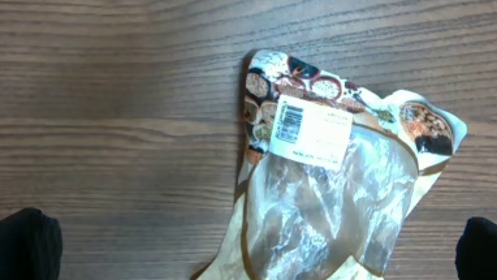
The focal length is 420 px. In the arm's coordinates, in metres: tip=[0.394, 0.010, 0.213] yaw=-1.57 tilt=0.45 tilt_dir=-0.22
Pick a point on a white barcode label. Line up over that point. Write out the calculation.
White barcode label: pixel (312, 125)
Spot straight below the gripper: (224, 127)
Gap right in the image ≈ 0.055 m
Gap up in the image ≈ 0.007 m
Image right, in the arm's axes = (cos(yaw), sin(yaw)) = (cos(-1.57), sin(-1.57)) = (0.001, -1.000)
Image up, in the arm's axes = (-sin(yaw), cos(yaw)) = (1.000, 0.001)
Move = gap right · image right + gap up · image up = 0.055 · (0.001, -1.000) + 0.007 · (1.000, 0.001) = (0.007, -0.055) m
Target = tip + move = (0.394, 0.010) + (0.007, -0.055) = (0.401, -0.045) m
Length of the move = √(0.007² + (-0.055)²) = 0.055 m
Lined up to begin with (within 0.02 m)? 0.055 ≥ 0.02, so no
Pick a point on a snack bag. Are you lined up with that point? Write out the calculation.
Snack bag: pixel (350, 150)
Spot straight below the gripper: (224, 127)
Gap right in the image ≈ 0.080 m
Gap up in the image ≈ -0.009 m
Image right, in the arm's axes = (cos(yaw), sin(yaw)) = (cos(-1.57), sin(-1.57)) = (0.001, -1.000)
Image up, in the arm's axes = (-sin(yaw), cos(yaw)) = (1.000, 0.001)
Move = gap right · image right + gap up · image up = 0.080 · (0.001, -1.000) + (-0.009) · (1.000, 0.001) = (-0.009, -0.080) m
Target = tip + move = (0.394, 0.010) + (-0.009, -0.080) = (0.385, -0.070) m
Length of the move = √((-0.009)² + (-0.080)²) = 0.081 m
Lined up (within 0.02 m)? 0.081 ≥ 0.02, so no
